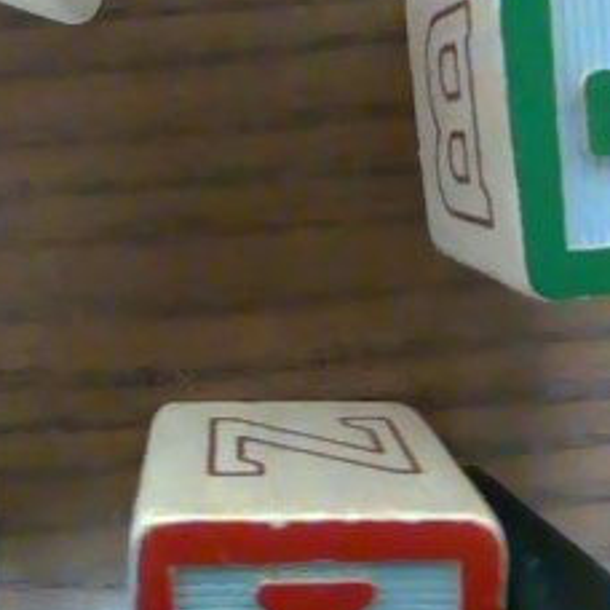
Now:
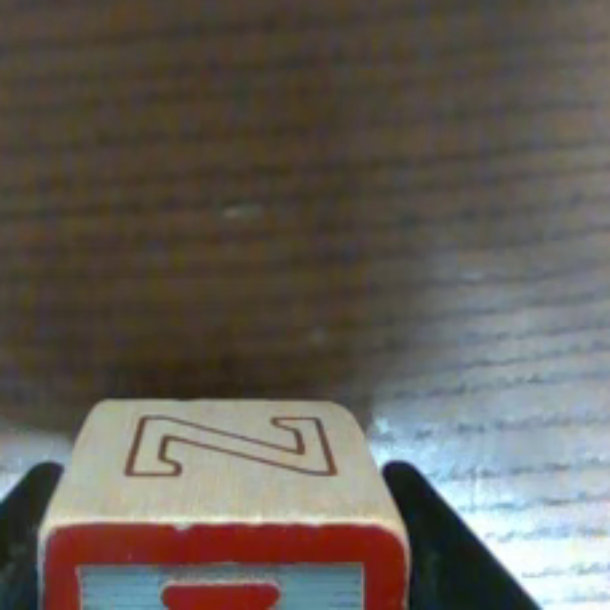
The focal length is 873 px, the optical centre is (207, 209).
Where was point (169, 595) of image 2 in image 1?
moved
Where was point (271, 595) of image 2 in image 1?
moved
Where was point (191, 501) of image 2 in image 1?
moved
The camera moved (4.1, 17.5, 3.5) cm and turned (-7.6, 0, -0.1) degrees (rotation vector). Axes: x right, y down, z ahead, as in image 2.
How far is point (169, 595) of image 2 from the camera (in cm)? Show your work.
Same point in image 1: it moved, so can't triangulate
Depth ≈ 7.2 cm
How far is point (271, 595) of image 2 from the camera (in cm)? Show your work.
Same point in image 1: it moved, so can't triangulate
Depth ≈ 7.2 cm
